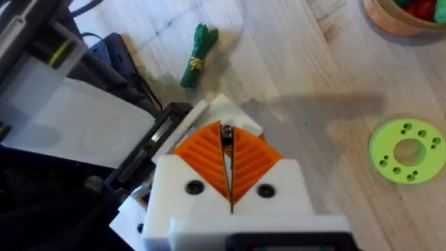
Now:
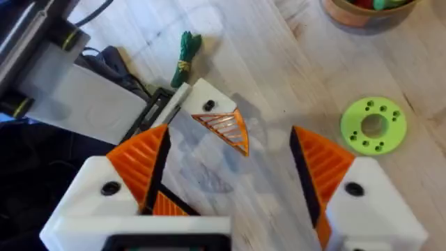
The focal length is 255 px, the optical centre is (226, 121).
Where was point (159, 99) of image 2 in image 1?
[169, 116]
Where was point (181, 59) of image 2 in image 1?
[194, 56]
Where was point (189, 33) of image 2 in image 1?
[204, 26]
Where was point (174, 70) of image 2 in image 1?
[185, 67]
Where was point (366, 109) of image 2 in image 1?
[402, 131]
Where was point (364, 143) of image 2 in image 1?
[394, 170]
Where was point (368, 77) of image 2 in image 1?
[406, 94]
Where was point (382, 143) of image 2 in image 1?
[415, 172]
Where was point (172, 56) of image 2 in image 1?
[183, 49]
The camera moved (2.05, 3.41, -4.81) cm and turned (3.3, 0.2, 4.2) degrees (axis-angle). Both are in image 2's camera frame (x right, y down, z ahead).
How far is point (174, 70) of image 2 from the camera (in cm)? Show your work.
Match in image 1: (185, 67)
Lens distortion: small
With the camera's turn undone = (185, 67) rotated by (-3.3, -0.2, -4.2) degrees = (181, 85)
Parallax in y = 85 - 70 = 15 px
Pixels from centre = 85 - 121 = -36 px
Depth = (focal length * move down - pixels from centre * move ahead) / parallax = (255 * 3.41 - (-36) * (-4.81)) / 15 = (869.55 - 173.16) / 15 = 696.39 / 15 = 46.4 cm
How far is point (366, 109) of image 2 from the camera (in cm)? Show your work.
Match in image 1: (402, 131)
Lens distortion: small
With the camera's turn undone = (402, 131) rotated by (-3.3, -0.2, -4.2) degrees = (402, 133)
Parallax in x = 402 - 366 = 36 px
Pixels from centre = 402 - 226 = 176 px
Depth = (focal length * move right - pixels from centre * move ahead) / parallax = (255 * 2.05 - 176 * (-4.81)) / 36 = (522.75 - (-846.56)) / 36 = 1369.31 / 36 = 38.0 cm
